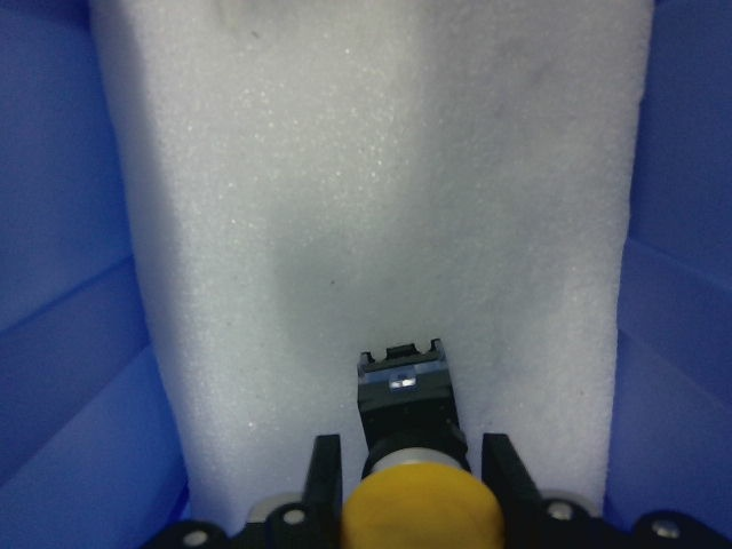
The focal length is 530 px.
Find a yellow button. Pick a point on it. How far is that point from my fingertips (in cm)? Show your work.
Where the fingertips would meet: pixel (410, 466), depth ≈ 16.0 cm
Yellow button: pixel (420, 506), depth ≈ 11.8 cm
Ahead = object depth - fingertip depth = 11.8 - 16.0 = -4.2 cm
Right of the fingertips ≈ -0.1 cm
Down from the fingertips ≈ -0.6 cm
Total distance = √(ahead² + right² + down²) = √((-4.2)² + (-0.1)² + (-0.6)²) = 4.2 cm
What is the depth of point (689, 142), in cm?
15.0
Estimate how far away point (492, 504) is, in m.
0.121
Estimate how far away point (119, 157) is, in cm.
18.2
